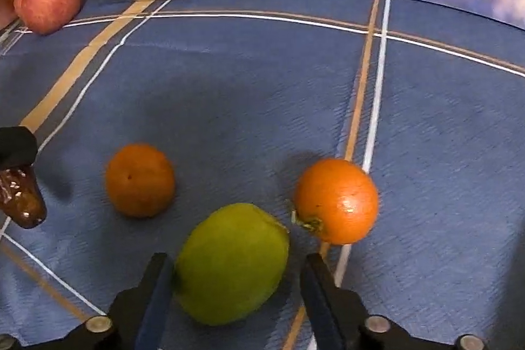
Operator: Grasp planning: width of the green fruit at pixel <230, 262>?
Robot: About 1.4 in.
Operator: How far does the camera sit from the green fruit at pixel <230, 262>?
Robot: About 4.2 in.
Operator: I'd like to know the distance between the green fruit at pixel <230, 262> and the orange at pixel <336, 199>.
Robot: About 1.8 in.
